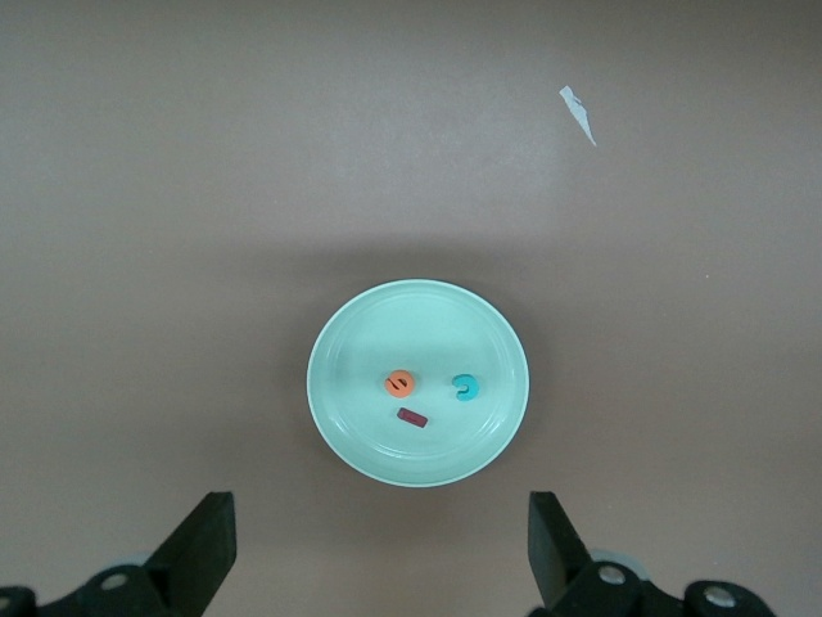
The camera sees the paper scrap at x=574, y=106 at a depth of 41 centimeters.
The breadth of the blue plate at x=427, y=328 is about 20 centimeters.
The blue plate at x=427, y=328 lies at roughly 45 centimeters from the camera.
